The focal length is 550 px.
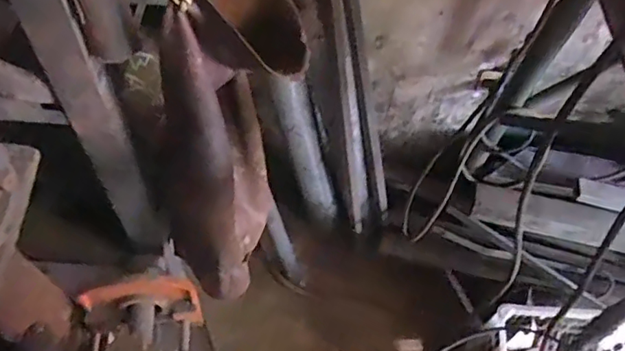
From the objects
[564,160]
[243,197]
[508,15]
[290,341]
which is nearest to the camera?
[243,197]

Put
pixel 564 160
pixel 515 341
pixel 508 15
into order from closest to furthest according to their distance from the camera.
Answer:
pixel 508 15 < pixel 515 341 < pixel 564 160

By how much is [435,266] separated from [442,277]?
0.037m

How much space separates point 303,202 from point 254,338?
1.256 feet

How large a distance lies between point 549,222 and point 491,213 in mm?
124

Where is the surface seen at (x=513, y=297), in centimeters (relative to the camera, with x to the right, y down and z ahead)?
(45.9, 28.0, 124.8)

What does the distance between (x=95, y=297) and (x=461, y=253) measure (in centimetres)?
80.5

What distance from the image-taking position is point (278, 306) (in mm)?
1381

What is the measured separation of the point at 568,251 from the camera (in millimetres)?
1198

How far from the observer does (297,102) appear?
107.4 cm

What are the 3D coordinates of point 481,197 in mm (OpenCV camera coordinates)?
(383, 51, 1241)

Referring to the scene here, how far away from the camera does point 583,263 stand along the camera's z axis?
119.0 cm

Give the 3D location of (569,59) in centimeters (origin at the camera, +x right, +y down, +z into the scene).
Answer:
(51.3, -23.3, 109.3)

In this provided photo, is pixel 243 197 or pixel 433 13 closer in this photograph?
pixel 243 197

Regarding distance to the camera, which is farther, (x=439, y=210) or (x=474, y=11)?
(x=439, y=210)

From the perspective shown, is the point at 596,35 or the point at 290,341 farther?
the point at 290,341

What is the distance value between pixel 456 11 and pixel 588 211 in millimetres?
525

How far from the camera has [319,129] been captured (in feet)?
3.728

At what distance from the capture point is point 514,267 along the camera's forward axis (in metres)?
1.224

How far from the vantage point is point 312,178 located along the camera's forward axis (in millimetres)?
1252

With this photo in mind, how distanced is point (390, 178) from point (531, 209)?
0.359 m

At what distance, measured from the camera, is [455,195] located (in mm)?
1250

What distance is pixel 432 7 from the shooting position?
1.045 meters
